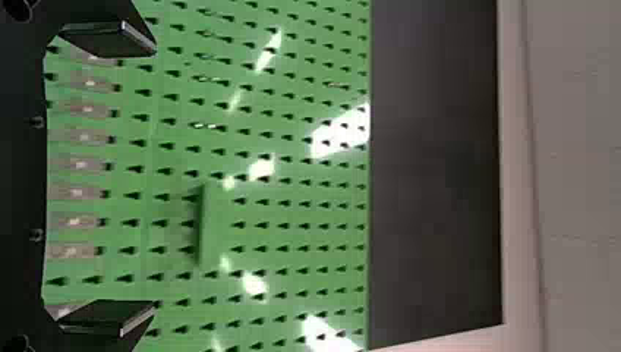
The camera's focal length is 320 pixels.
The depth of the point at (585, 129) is 1110 mm.
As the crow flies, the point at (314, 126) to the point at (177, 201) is 342 mm.
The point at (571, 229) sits 1126 mm from the camera.
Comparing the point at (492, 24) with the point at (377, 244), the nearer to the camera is the point at (377, 244).
